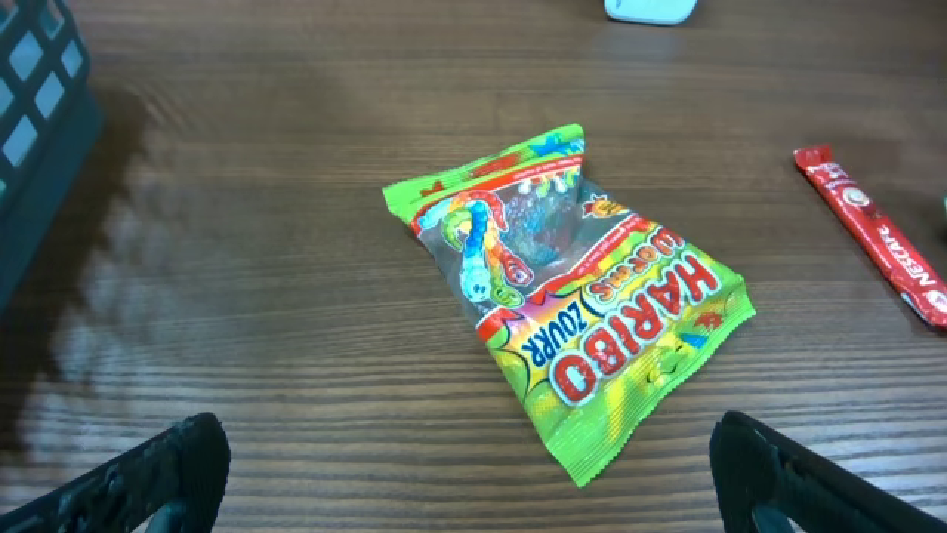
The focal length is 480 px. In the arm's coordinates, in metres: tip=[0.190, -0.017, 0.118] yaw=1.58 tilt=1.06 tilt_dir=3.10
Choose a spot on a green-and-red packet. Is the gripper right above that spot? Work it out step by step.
Green-and-red packet: pixel (602, 305)
Spot straight below the gripper: (441, 521)
Gap right in the image ≈ 0.076 m
Gap up in the image ≈ 0.095 m
Image right, in the arm's axes = (cos(yaw), sin(yaw)) = (cos(1.58), sin(1.58)) = (-0.009, 1.000)
Image up, in the arm's axes = (-sin(yaw), cos(yaw)) = (-1.000, -0.009)
Move = gap right × image right + gap up × image up = 0.076 × (-0.009, 1.000) + 0.095 × (-1.000, -0.009) = (-0.096, 0.075) m
New position = tip + move = (0.190, -0.017) + (-0.096, 0.075) = (0.094, 0.058) m
Distance to move = √((-0.096)² + 0.075²) = 0.122 m
Lined up (within 0.02 m)? 0.122 ≥ 0.02, so no
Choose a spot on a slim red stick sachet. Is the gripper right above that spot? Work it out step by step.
Slim red stick sachet: pixel (898, 259)
Spot straight below the gripper: (441, 521)
Gap right in the image ≈ 0.289 m
Gap up in the image ≈ 0.154 m
Image right, in the arm's axes = (cos(yaw), sin(yaw)) = (cos(1.58), sin(1.58)) = (-0.009, 1.000)
Image up, in the arm's axes = (-sin(yaw), cos(yaw)) = (-1.000, -0.009)
Move = gap right × image right + gap up × image up = 0.289 × (-0.009, 1.000) + 0.154 × (-1.000, -0.009) = (-0.157, 0.288) m
New position = tip + move = (0.190, -0.017) + (-0.157, 0.288) = (0.033, 0.271) m
Distance to move = √((-0.157)² + 0.288²) = 0.328 m
Lined up (within 0.02 m)? 0.328 ≥ 0.02, so no
